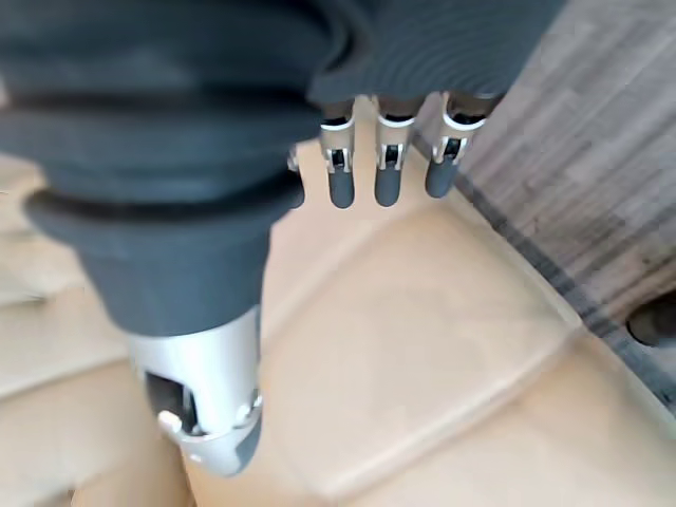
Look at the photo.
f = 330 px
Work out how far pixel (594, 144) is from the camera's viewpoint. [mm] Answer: 526 mm
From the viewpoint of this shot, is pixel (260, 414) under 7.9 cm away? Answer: no
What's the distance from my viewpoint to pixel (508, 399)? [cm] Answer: 26.6 cm
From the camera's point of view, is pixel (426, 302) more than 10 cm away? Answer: yes
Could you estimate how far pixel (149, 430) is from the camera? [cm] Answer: 57.7 cm
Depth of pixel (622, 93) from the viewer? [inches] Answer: 19.8 in
